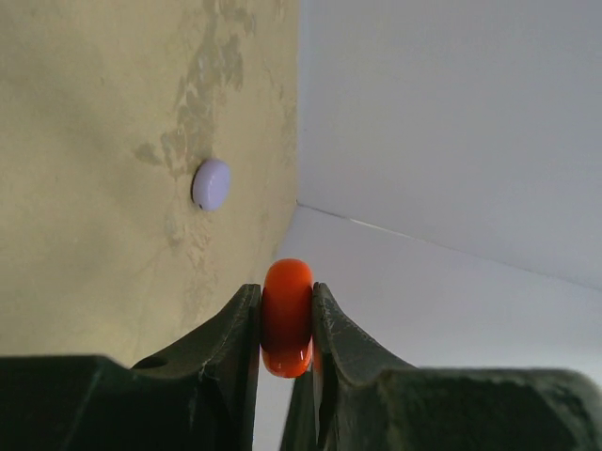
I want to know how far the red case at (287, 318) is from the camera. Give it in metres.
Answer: It's roughly 0.134 m from the lens.
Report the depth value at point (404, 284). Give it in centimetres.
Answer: It's 84.8 cm away.
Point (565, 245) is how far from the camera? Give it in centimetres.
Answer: The depth is 76.1 cm.
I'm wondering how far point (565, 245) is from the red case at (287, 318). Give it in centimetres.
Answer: ~83.6 cm
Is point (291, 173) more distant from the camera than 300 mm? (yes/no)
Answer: yes
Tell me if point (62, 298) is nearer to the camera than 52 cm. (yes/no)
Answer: yes
